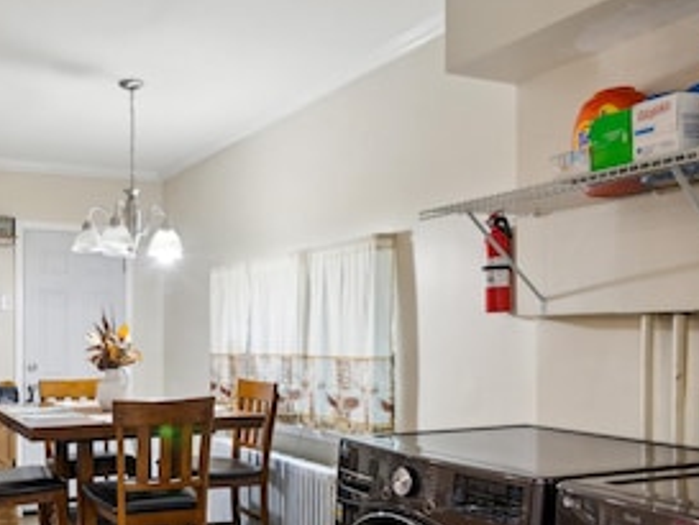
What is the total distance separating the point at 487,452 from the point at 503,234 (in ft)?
3.35

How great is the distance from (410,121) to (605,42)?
1.05 metres

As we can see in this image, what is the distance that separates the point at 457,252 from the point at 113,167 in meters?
3.17

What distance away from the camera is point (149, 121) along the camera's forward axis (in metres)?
4.36

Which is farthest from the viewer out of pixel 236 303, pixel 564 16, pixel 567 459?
pixel 236 303

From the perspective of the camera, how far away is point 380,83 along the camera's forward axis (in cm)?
360

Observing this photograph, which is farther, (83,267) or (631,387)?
(83,267)

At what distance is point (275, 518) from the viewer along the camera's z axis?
3718 mm

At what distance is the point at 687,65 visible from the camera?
2.29 m

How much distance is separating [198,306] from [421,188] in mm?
2252

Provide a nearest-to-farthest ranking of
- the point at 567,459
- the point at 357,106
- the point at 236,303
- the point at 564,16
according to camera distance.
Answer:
the point at 567,459, the point at 564,16, the point at 357,106, the point at 236,303

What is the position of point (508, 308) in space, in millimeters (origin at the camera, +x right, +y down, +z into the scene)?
(491, 160, 2667)

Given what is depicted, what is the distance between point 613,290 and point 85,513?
2.18 metres

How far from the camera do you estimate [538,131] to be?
2.67 m

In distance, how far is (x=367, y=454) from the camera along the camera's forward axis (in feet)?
6.16

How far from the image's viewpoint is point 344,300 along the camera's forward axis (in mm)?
3576

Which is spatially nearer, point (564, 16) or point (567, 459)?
point (567, 459)

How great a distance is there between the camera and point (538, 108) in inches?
106

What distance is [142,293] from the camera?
5595mm

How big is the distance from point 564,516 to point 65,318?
179 inches

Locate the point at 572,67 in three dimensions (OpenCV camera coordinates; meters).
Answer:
(0.63, -0.57, 2.59)

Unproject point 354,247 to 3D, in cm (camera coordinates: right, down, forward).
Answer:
(0, -6, 352)

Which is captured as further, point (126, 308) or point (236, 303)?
point (126, 308)
